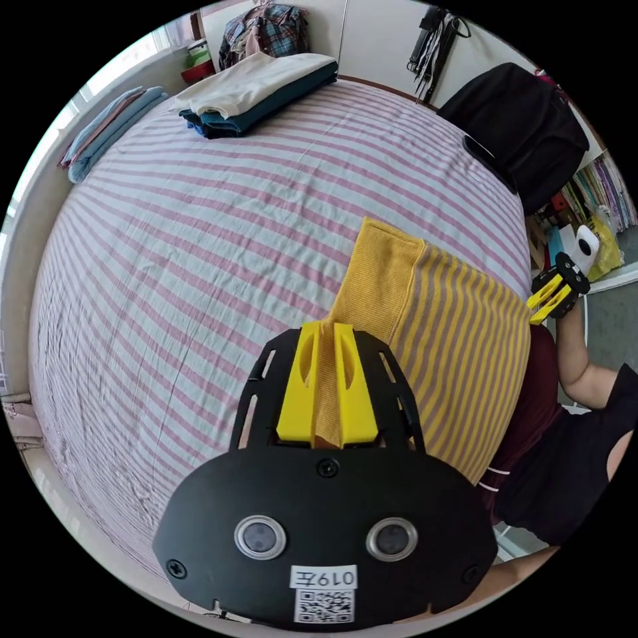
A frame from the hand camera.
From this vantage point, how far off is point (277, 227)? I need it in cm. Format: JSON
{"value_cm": 26.0}
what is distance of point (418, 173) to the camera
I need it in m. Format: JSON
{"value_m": 0.268}
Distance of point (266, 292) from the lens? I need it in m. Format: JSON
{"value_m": 0.254}
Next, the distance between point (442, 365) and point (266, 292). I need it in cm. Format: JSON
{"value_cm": 27.7}
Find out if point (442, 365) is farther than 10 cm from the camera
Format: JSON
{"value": true}
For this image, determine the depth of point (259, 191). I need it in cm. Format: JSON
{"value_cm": 26.4}
